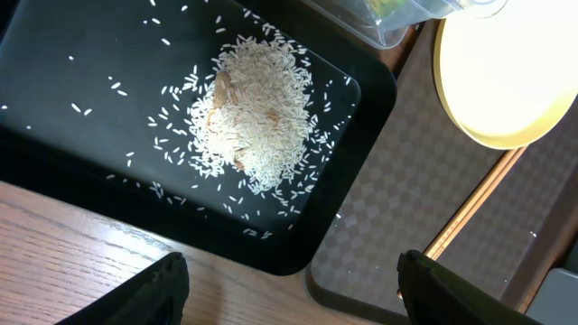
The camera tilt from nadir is 19 deg.
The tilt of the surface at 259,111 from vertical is 89 deg.
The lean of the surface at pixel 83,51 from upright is 88 deg.
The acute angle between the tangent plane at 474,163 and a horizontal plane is 1 deg.
